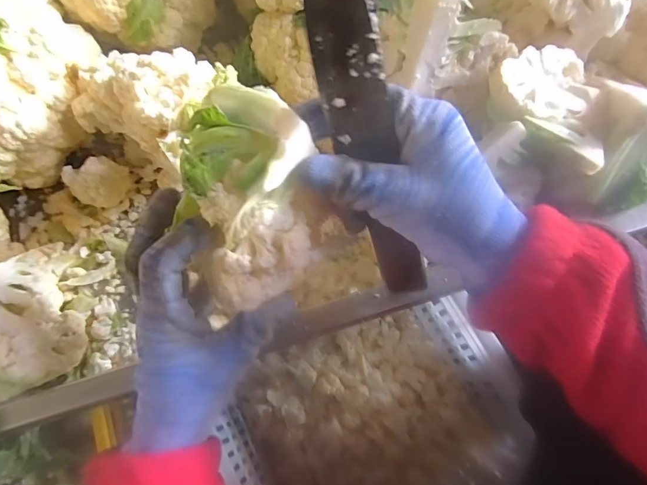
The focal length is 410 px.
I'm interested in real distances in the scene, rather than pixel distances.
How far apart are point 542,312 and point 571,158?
14.2 cm

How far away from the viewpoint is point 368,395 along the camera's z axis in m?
0.56

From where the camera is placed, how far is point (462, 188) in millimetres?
198

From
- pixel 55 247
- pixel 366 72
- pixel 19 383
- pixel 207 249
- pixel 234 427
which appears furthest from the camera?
pixel 234 427

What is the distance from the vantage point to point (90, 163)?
1.173 ft

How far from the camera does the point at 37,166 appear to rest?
36.4cm

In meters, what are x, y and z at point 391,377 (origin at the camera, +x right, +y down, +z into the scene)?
(0.101, 0.203, 0.592)

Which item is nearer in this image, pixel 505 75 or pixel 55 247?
pixel 505 75

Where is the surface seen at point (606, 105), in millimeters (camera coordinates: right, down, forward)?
(212, -102, 307)

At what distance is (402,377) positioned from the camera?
1.944 ft

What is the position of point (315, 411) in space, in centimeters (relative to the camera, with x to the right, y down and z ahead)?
(-1.2, 24.8, 58.0)

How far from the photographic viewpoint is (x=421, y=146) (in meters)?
0.21

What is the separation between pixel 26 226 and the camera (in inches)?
15.32

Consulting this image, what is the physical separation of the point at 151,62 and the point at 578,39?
33.8cm

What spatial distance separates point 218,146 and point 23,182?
0.27m

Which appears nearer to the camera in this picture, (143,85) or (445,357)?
(143,85)

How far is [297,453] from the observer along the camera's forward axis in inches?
22.77

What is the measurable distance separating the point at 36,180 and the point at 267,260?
29.1cm

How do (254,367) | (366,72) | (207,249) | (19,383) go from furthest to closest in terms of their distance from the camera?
(254,367)
(19,383)
(207,249)
(366,72)

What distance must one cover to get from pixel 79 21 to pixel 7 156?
0.13 m

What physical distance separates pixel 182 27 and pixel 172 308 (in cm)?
28.4

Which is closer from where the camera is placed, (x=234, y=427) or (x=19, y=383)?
(x=19, y=383)

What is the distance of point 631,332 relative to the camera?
0.20 meters
